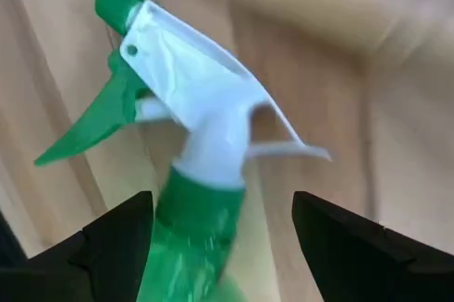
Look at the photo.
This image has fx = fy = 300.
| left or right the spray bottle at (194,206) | left |
